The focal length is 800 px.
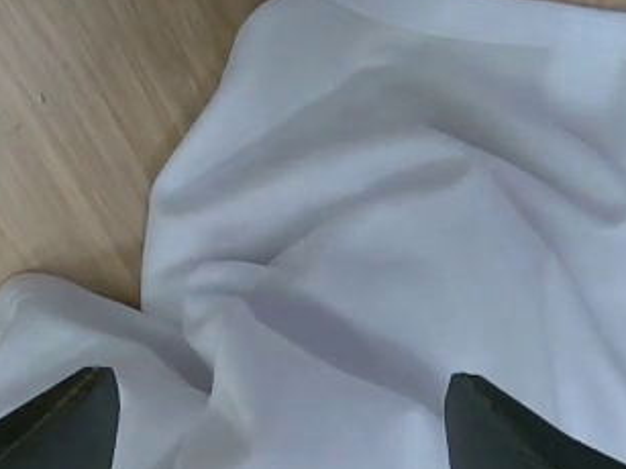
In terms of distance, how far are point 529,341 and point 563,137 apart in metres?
0.068

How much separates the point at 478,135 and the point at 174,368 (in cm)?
12.2

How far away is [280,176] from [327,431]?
2.95 inches

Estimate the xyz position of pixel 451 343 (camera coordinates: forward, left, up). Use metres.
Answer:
(0.227, -0.039, -0.031)

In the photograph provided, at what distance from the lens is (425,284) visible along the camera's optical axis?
224 mm

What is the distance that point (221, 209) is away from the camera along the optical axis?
239mm

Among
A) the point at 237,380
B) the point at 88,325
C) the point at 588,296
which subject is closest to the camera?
the point at 237,380

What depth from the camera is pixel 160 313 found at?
0.823ft

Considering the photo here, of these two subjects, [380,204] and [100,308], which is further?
[100,308]

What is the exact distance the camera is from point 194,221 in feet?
0.792

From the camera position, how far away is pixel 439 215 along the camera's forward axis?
0.221m

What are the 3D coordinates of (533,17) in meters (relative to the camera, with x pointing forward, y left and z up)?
(0.253, -0.068, 0.067)

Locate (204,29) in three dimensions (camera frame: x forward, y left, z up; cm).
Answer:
(23.8, 3.2, 6.0)

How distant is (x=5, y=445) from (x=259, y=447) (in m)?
0.114

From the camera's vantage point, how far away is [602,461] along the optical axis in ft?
0.314

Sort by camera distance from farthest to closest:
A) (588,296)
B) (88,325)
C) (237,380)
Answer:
(588,296), (88,325), (237,380)

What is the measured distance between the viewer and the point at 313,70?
0.784 ft

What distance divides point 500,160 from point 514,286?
4.3 cm

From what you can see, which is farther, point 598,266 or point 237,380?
point 598,266

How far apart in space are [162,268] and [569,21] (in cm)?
14.9

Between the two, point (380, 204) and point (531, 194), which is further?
point (531, 194)

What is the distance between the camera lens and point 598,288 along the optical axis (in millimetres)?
257

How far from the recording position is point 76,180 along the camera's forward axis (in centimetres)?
24.7
